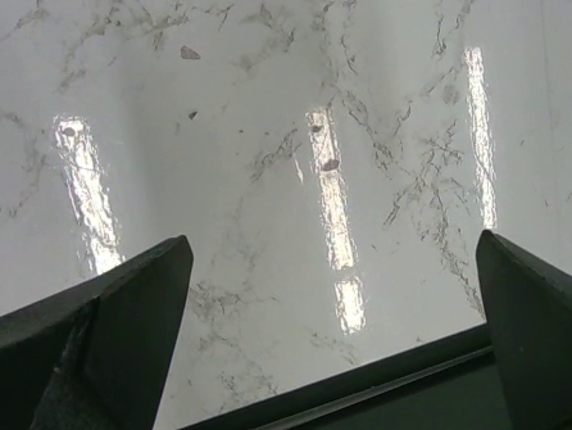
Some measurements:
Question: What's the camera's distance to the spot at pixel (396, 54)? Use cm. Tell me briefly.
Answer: 30.3 cm, roughly.

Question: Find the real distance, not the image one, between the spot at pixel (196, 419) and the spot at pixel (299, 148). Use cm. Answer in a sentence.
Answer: It's about 17.8 cm.

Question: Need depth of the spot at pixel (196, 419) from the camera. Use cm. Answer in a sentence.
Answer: Its depth is about 32.2 cm.

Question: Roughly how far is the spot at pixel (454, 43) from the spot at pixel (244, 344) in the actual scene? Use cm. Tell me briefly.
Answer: Around 23.3 cm.

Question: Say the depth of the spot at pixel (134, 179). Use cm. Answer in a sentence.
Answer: It's roughly 28.4 cm from the lens.

